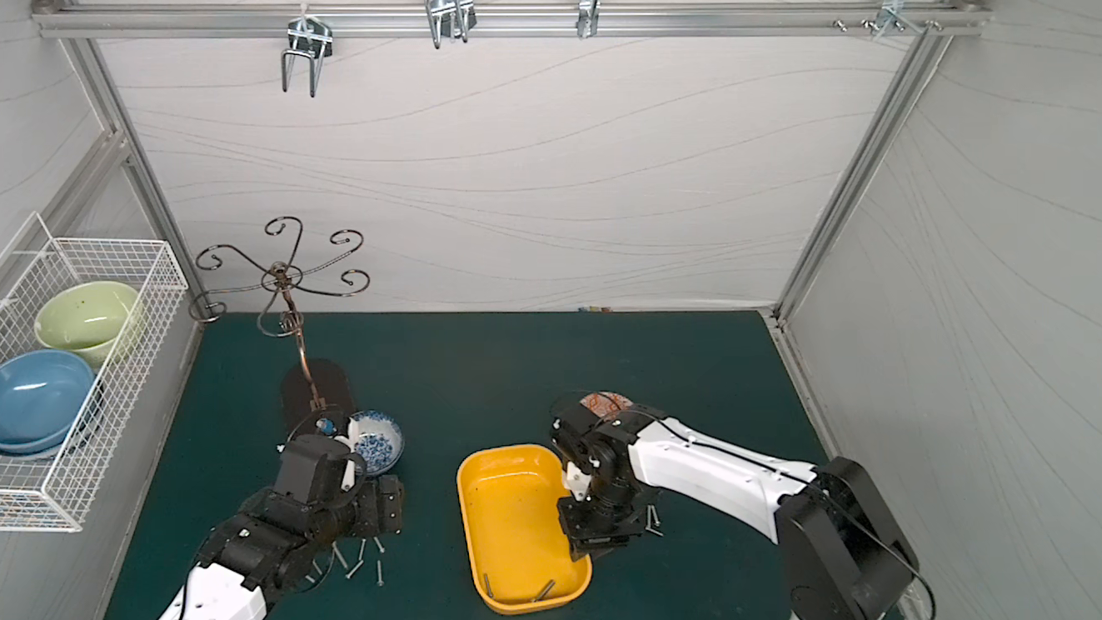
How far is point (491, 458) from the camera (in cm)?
94.6
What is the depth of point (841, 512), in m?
0.532
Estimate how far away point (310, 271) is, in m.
0.841
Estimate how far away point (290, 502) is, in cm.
59.5
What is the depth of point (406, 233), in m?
1.124
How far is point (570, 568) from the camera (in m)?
0.891
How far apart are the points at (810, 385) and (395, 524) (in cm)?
89.4
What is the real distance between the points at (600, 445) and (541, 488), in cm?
31.3
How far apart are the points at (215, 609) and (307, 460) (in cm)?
15.0
